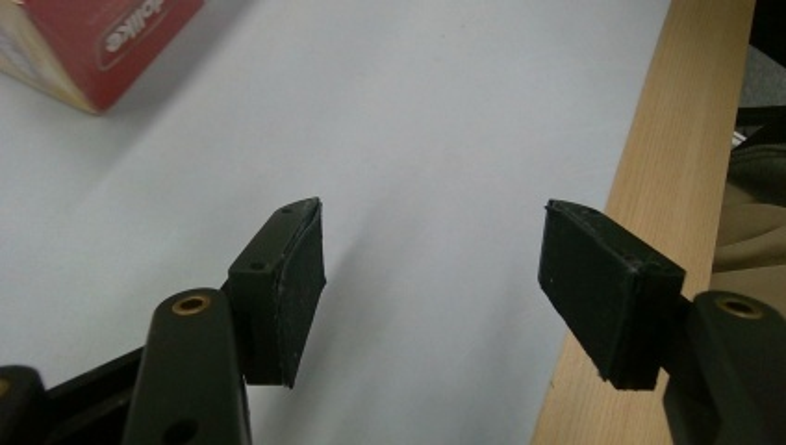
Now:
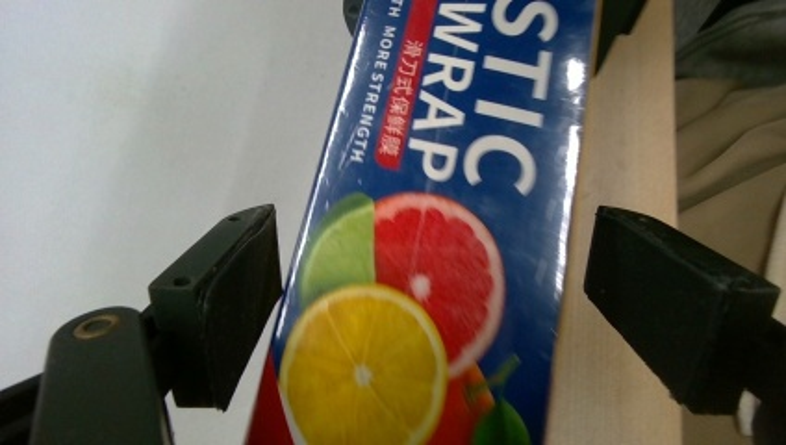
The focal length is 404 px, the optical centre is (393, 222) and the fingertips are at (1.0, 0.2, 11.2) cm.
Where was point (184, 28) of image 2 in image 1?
out of view
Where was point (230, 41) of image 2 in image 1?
out of view
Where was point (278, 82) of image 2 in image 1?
out of view
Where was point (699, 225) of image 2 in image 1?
[730, 287]
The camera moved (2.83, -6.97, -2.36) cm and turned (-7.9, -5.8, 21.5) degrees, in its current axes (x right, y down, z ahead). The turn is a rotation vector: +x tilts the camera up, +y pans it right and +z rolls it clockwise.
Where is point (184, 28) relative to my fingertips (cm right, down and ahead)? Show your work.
Match in image 1: out of view, so can't triangulate
Depth ≈ 20.6 cm
Right of the camera ≈ -10.8 cm
Down from the camera ≈ -10.0 cm
From the fingertips = (right, down, depth) − fingertips = (-10.8, -10.0, 20.6) − (1.0, 0.2, 11.2) = (-11.8, -10.2, 9.4) cm
Would the fingertips close on that exact spot? no
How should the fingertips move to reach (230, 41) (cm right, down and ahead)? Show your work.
Match in image 1: out of view, so can't triangulate
Depth ≈ 20.4 cm
Right of the camera = (x − centre x) × depth ÷ focal length = (230 − 393) × 20.4 ÷ 404 = -8.2 cm
Down from the camera = (y − centre y) × depth ÷ focal length = (41 − 222) × 20.4 ÷ 404 = -9.1 cm
From the fingertips = (right, down, depth) − fingertips = (-8.2, -9.1, 20.4) − (1.0, 0.2, 11.2) = (-9.2, -9.3, 9.2) cm
Would the fingertips close on that exact spot? no
